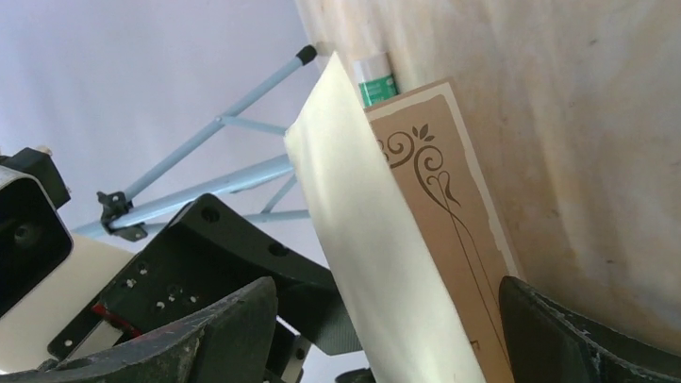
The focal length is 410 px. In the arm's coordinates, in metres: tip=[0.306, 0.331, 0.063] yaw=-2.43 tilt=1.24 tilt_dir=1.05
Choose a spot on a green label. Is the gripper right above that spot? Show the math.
Green label: pixel (377, 90)
Spot straight below the gripper: (507, 243)
Offset right in the image ~ -0.111 m
Offset up in the image ~ -0.032 m (measured in the arm's xy plane; from this camera angle, the point appears above the landing spot)
Image right, in the arm's axes = (cos(yaw), sin(yaw)) = (cos(-2.43), sin(-2.43)) = (-0.757, -0.653)
Image up, in the arm's axes = (-sin(yaw), cos(yaw)) = (0.653, -0.757)
Move = offset right * image right + offset up * image up = -0.111 * (-0.757, -0.653) + (-0.032) * (0.653, -0.757) = (0.063, 0.097) m
New position = tip + move = (0.306, 0.331) + (0.063, 0.097) = (0.369, 0.428) m
Length of the move = sqrt(0.063**2 + 0.097**2) = 0.116 m
Lined up (within 0.02 m)? 0.116 >= 0.02, so no
